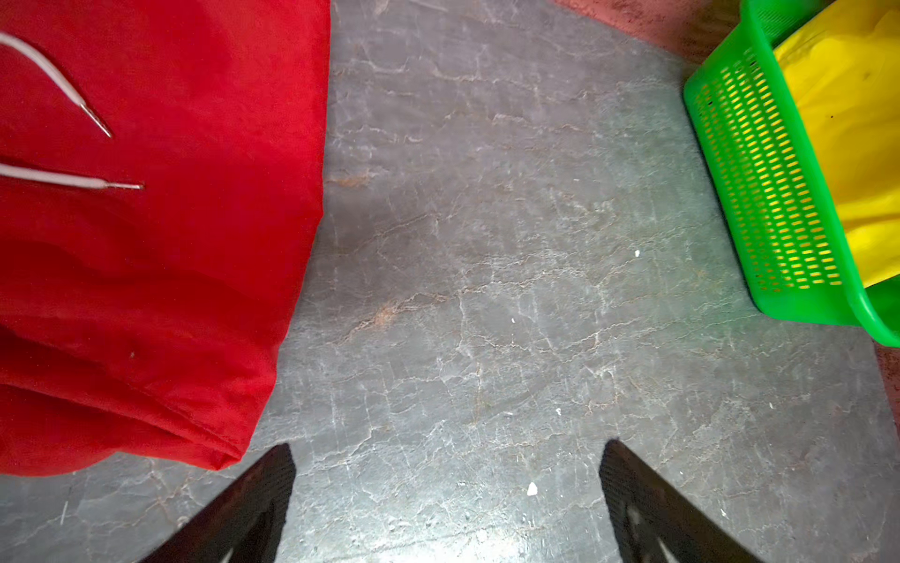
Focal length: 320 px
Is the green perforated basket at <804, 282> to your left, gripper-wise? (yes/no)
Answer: No.
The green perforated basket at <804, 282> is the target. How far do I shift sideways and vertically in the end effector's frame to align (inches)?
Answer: Shift 14.9 inches right and 2.5 inches down.
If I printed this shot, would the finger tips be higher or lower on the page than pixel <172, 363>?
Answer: In the shot, the finger tips appear lower than pixel <172, 363>.
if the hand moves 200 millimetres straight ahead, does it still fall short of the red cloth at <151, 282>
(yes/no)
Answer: No.
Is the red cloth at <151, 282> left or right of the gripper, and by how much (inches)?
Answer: Around 5.9 inches left.
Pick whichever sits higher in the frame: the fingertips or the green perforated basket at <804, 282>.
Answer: In the frame, the green perforated basket at <804, 282> appears higher than the fingertips.
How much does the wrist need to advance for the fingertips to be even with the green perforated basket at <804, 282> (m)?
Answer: Looks like 0.228 metres.
